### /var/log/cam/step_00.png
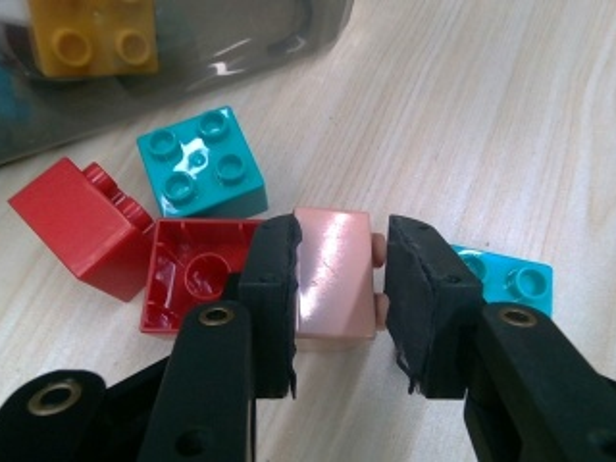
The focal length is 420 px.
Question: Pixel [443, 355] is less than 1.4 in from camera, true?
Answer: No.

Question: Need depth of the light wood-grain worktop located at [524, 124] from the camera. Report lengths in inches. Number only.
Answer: 6.2

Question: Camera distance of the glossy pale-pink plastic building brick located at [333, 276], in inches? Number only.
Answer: 3.8

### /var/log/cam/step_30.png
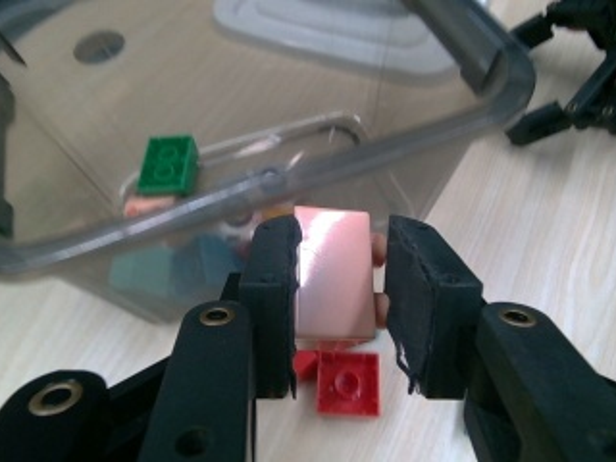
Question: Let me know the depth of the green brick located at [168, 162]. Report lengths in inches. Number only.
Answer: 11.3

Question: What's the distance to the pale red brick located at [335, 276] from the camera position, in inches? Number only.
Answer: 4.1

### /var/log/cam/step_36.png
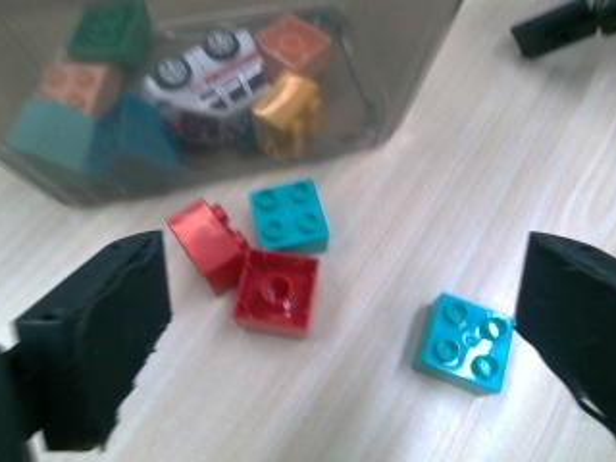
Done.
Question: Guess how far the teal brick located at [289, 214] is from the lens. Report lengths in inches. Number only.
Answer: 7.7

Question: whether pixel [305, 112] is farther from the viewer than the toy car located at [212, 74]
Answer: Yes.

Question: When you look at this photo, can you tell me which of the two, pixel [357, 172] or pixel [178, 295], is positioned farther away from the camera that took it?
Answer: pixel [357, 172]

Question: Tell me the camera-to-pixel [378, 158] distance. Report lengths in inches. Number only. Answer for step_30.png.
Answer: 5.9

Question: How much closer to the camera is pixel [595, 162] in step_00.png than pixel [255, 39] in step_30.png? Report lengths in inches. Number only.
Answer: 9.3

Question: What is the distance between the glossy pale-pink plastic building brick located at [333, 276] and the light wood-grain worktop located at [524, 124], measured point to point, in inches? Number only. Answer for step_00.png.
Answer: 4.3

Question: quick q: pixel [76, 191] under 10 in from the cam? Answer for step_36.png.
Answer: Yes.

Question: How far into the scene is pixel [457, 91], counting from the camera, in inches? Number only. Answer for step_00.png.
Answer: 6.4

